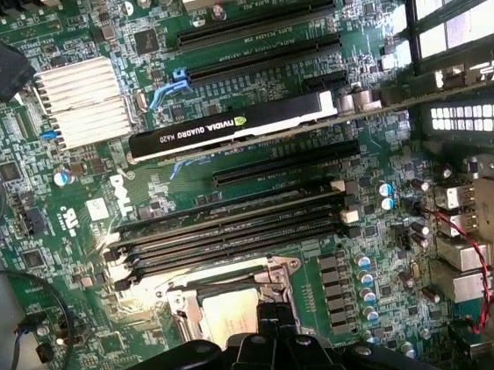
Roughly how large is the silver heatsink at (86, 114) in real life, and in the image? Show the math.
Actual size ≈ 4.5 cm
Opposite edges: (72, 64), (94, 143)
Apparent size = √((94 − 72)² + (143 − 64)²) = 82 px
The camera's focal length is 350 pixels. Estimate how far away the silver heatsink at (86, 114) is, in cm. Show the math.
Depth = focal length × actual size / apparent size = 350 × 4.5 / 82 = 19.2 cm
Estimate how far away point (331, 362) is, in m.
0.10
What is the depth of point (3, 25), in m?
0.20
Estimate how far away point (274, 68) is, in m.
0.20
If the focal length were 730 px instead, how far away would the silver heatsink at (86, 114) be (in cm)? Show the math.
Depth = focal length × actual size / apparent size = 730 × 4.5 / 82 = 40.1 cm
